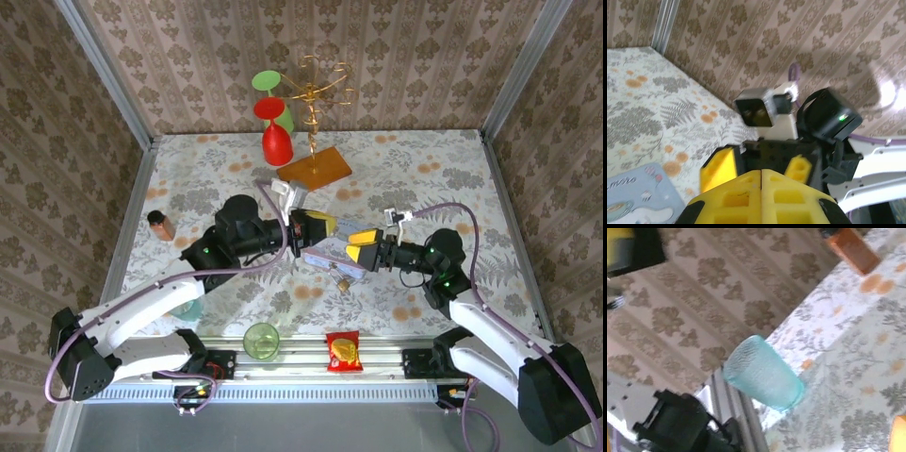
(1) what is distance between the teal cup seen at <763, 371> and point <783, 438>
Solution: The distance is about 91 mm.
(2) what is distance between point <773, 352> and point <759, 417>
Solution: The distance is about 123 mm.
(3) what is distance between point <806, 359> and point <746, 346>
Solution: The distance is about 111 mm.
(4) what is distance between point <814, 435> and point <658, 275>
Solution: The distance is about 456 mm.
